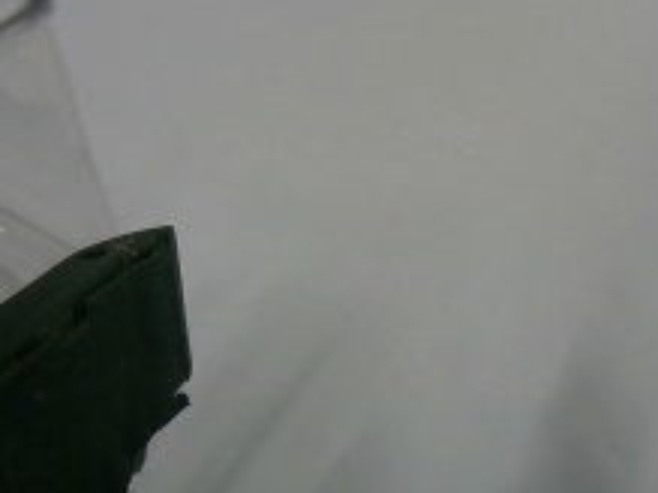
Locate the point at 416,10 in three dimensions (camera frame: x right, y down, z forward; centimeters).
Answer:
(3.3, -8.8, 23.9)

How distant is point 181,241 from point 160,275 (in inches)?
3.10

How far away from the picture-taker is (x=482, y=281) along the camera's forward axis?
162mm

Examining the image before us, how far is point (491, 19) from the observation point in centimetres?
23.9

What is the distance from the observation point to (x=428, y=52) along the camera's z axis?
0.732ft

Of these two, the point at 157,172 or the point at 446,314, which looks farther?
the point at 157,172

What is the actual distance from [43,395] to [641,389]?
12.7 cm

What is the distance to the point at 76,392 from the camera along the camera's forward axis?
7.3 centimetres

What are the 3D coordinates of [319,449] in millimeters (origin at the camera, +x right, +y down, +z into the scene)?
(-1, 41, 135)

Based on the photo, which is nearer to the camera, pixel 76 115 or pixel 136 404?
pixel 136 404

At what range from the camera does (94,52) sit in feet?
0.697

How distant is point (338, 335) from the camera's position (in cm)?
15.2

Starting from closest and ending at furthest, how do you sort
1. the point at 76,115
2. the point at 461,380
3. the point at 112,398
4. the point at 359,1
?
1. the point at 112,398
2. the point at 461,380
3. the point at 76,115
4. the point at 359,1

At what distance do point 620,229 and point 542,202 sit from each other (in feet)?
0.077

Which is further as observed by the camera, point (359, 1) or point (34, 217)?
point (359, 1)

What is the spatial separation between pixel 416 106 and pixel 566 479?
0.395 feet

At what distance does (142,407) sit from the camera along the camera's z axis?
0.086m

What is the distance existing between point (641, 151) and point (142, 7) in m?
0.173

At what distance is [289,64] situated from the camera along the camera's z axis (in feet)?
0.704

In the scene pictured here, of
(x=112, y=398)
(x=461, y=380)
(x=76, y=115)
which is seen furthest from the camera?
(x=76, y=115)

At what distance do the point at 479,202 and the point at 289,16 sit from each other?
0.103 m

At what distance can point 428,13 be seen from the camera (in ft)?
0.783

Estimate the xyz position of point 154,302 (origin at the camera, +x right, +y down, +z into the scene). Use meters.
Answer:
(-0.022, 0.007, 0.088)
